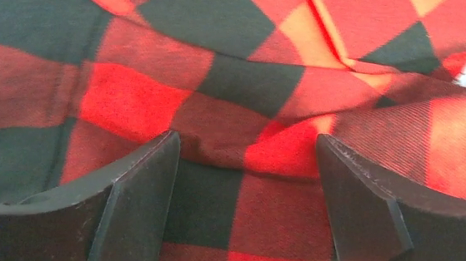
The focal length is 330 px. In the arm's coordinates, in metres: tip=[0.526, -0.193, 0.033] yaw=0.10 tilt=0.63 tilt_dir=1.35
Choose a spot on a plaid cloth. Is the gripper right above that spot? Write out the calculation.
Plaid cloth: at (253, 27)
Going straight down, the gripper lands at: (246, 140)
Offset right in the image ≈ 0.004 m
Offset up in the image ≈ 0.050 m
Image right, in the arm's axes = (cos(yaw), sin(yaw)) = (cos(0.10), sin(0.10)) = (0.995, 0.100)
Image up, in the arm's axes = (-sin(yaw), cos(yaw)) = (-0.100, 0.995)
Move = offset right × image right + offset up × image up = 0.004 × (0.995, 0.100) + 0.050 × (-0.100, 0.995) = (-0.001, 0.050) m
Goal = tip + move = (0.526, -0.193) + (-0.001, 0.050) = (0.525, -0.143) m
Length of the move = √((-0.001)² + 0.050²) = 0.050 m
Lined up (within 0.02 m)? 0.050 ≥ 0.02, so no
